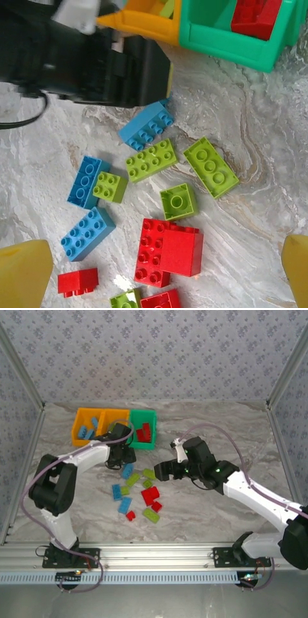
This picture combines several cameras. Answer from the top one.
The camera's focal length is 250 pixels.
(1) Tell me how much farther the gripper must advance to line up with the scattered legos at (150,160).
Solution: 20.1cm.
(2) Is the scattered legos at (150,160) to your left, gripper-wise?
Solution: Yes.
